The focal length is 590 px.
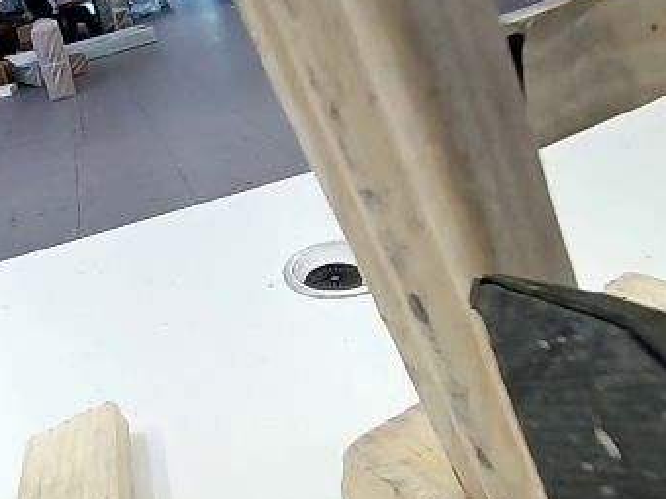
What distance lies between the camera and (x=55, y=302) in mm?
364

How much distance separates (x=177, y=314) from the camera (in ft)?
1.091

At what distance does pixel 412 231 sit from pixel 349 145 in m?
0.021

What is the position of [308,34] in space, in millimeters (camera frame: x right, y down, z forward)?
(-5, -37, 106)

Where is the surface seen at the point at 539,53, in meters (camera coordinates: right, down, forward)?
(0.035, -0.034, 0.113)

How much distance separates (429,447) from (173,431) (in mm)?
111

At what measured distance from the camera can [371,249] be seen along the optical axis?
13.3cm

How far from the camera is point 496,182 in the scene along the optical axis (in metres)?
0.112

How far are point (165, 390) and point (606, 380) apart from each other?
0.752ft

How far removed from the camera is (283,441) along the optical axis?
22.8 cm

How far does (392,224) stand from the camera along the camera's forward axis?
0.401 ft

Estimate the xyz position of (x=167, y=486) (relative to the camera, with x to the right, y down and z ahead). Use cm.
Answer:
(-6.1, 8.9, 21.0)

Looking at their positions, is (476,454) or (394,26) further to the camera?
(476,454)

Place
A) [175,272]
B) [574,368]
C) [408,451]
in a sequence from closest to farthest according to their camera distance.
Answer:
[574,368] < [408,451] < [175,272]

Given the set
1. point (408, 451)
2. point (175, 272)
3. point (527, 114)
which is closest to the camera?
point (527, 114)

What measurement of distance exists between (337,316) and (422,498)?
147 mm

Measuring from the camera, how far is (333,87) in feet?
0.360

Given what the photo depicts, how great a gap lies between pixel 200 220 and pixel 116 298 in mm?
121

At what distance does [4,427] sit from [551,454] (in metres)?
0.256

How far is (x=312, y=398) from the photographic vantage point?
25.0 centimetres

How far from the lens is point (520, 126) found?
11.2 centimetres

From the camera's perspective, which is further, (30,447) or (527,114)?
(30,447)
